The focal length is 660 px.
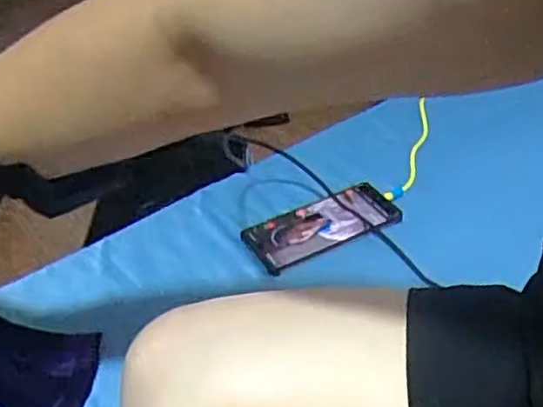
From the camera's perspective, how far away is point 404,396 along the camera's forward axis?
0.422 m

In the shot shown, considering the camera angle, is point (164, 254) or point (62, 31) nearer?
point (62, 31)

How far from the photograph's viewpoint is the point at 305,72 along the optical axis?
0.284m

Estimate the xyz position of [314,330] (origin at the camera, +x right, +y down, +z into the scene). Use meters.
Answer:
(0.030, 0.087, 0.445)

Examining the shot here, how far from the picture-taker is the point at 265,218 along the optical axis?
2.483 ft

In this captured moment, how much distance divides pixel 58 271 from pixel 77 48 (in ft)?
1.522

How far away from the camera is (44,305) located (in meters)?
0.674

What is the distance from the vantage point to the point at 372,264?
0.702m

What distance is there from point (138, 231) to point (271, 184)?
0.535 feet

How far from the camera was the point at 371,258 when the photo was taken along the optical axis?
70.3 centimetres

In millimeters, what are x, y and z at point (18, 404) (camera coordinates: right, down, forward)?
(-200, 161, 537)

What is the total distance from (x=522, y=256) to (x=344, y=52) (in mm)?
575

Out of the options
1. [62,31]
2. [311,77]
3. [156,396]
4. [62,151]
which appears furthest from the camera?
[156,396]

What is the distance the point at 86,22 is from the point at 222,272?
1.327 ft

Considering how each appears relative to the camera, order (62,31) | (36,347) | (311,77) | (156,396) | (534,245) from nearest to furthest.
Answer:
1. (311,77)
2. (62,31)
3. (156,396)
4. (36,347)
5. (534,245)

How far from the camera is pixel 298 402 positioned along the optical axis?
16.56 inches

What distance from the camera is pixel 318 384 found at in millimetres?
425

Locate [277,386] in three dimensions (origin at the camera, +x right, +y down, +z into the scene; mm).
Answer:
(4, 119, 423)

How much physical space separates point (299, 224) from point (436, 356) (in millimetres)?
319

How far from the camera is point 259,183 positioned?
2.602ft

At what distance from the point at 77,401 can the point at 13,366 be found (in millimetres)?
62

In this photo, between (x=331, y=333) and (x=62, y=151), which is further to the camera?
(x=331, y=333)

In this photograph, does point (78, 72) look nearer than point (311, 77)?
No
